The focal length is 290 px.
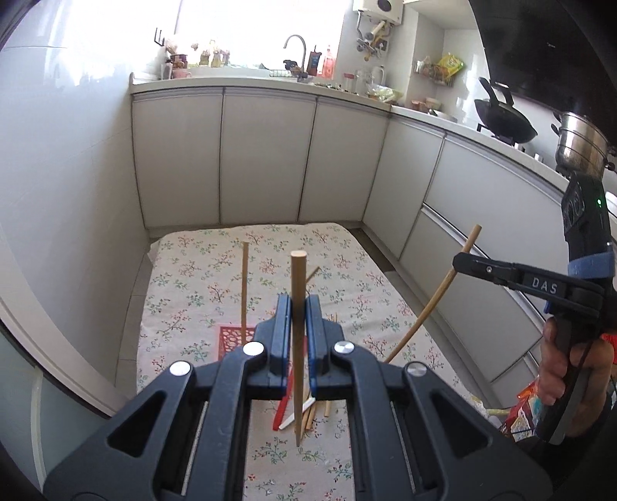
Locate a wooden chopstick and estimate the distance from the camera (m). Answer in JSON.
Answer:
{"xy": [297, 285], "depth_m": 0.098}

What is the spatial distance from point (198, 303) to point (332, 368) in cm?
44.5

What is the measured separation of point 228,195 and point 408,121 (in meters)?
0.885

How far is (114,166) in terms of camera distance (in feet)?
1.996

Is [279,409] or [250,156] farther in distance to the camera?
[250,156]

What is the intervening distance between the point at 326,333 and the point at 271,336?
1.9 cm

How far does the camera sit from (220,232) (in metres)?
0.644

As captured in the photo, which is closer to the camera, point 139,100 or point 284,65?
point 139,100

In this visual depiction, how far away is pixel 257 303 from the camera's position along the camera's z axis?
47.4 cm

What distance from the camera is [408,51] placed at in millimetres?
1025

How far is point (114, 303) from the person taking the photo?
1.939ft

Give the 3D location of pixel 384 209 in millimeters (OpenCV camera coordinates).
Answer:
(434, -165, 1131)

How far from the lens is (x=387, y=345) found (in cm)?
41.8

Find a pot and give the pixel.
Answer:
[582, 139]

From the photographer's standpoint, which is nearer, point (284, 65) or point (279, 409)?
point (279, 409)

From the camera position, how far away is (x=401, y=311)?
1.627 feet

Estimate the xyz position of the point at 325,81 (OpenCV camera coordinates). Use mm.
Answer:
(182, -1054, 1290)

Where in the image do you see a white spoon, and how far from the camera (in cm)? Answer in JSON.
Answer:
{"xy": [308, 404], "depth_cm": 30.2}

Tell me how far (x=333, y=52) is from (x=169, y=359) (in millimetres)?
1747

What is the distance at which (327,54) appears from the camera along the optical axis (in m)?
1.203
